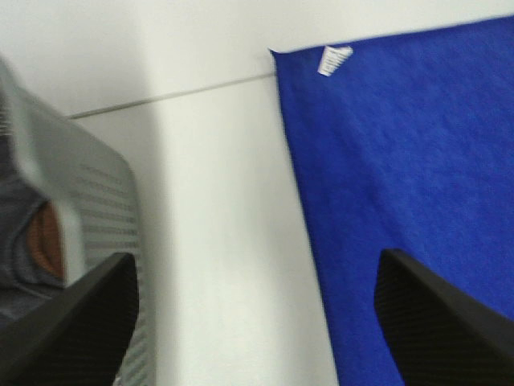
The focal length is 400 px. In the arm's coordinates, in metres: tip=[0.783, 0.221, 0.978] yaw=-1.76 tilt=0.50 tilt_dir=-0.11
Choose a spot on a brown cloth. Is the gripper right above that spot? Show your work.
Brown cloth: pixel (43, 240)
Spot straight below the gripper: (261, 246)
Error right in the image ~ -0.178 m
Error up in the image ~ 0.005 m
Image right, in the arm's axes = (cos(yaw), sin(yaw)) = (cos(-1.76), sin(-1.76)) = (-0.188, -0.982)
Image up, in the arm's axes = (-sin(yaw), cos(yaw)) = (0.982, -0.188)
Move = error right * image right + error up * image up = -0.178 * (-0.188, -0.982) + 0.005 * (0.982, -0.188) = (0.038, 0.174) m
Goal = tip + move = (0.783, 0.221) + (0.038, 0.174) = (0.821, 0.395) m
Length of the move = sqrt(0.038**2 + 0.174**2) = 0.178 m
Lined up (within 0.02 m)? 0.178 >= 0.02, so no
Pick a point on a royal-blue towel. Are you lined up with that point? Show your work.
Royal-blue towel: pixel (400, 138)
Spot straight below the gripper: (261, 246)
Error right in the image ~ 0.131 m
Error up in the image ~ 0.103 m
Image right, in the arm's axes = (cos(yaw), sin(yaw)) = (cos(-1.76), sin(-1.76)) = (-0.188, -0.982)
Image up, in the arm's axes = (-sin(yaw), cos(yaw)) = (0.982, -0.188)
Move = error right * image right + error up * image up = 0.131 * (-0.188, -0.982) + 0.103 * (0.982, -0.188) = (0.077, -0.148) m
Goal = tip + move = (0.783, 0.221) + (0.077, -0.148) = (0.860, 0.073) m
Length of the move = sqrt(0.077**2 + (-0.148)**2) = 0.167 m
Lined up (within 0.02 m)? 0.167 >= 0.02, so no
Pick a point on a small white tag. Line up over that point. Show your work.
Small white tag: pixel (334, 56)
Spot straight below the gripper: (261, 246)
Error right in the image ~ 0.070 m
Error up in the image ~ 0.188 m
Image right, in the arm's axes = (cos(yaw), sin(yaw)) = (cos(-1.76), sin(-1.76)) = (-0.188, -0.982)
Image up, in the arm's axes = (-sin(yaw), cos(yaw)) = (0.982, -0.188)
Move = error right * image right + error up * image up = 0.070 * (-0.188, -0.982) + 0.188 * (0.982, -0.188) = (0.171, -0.104) m
Goal = tip + move = (0.783, 0.221) + (0.171, -0.104) = (0.954, 0.117) m
Length of the move = sqrt(0.171**2 + (-0.104)**2) = 0.200 m
Lined up already (within 0.02 m)? 0.200 >= 0.02, so no
